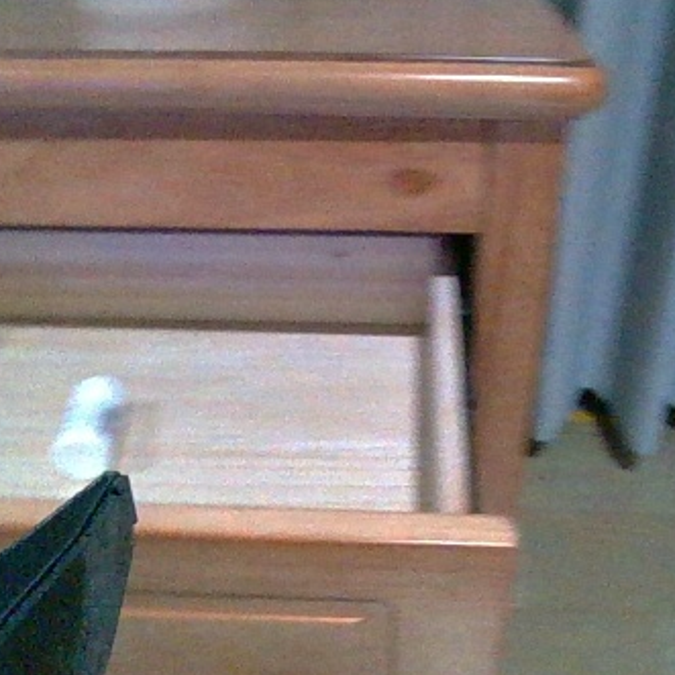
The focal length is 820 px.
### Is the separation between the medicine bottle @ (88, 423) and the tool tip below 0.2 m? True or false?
false

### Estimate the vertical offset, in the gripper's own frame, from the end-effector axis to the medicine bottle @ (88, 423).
down: 0.194 m

